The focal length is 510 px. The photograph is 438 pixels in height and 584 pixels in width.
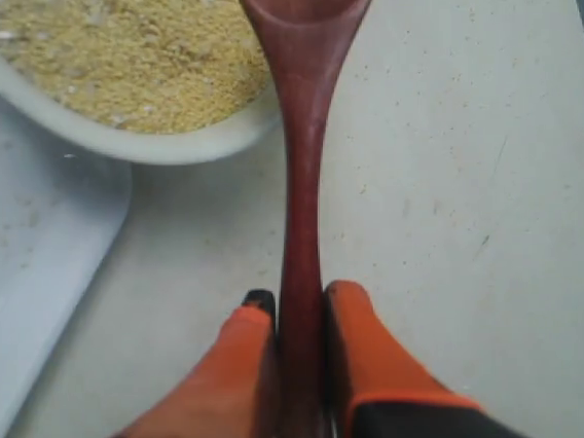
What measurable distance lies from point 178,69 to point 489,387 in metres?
0.320

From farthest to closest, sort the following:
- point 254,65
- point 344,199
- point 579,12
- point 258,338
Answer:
point 579,12, point 344,199, point 254,65, point 258,338

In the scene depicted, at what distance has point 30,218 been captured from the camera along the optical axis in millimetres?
177

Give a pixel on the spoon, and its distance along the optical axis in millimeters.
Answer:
(300, 171), 112 millimeters

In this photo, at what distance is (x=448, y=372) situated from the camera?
1.102 feet

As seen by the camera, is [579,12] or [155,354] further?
[579,12]

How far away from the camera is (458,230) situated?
1.062 feet

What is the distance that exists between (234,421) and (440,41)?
278mm

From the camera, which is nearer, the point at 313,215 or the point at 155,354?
the point at 313,215

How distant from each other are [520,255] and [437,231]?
98 mm

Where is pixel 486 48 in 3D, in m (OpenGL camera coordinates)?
(0.125, 0.109, -0.321)

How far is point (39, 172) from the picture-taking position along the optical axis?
17.7 cm

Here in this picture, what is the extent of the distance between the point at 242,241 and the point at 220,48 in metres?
0.092

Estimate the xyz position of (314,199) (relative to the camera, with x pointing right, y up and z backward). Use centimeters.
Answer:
(0.5, 0.4, -11.3)

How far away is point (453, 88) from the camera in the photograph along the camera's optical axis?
30.7 centimetres

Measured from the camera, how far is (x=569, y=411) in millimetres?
446

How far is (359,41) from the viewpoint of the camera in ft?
0.850

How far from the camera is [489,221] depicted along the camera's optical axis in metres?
0.343
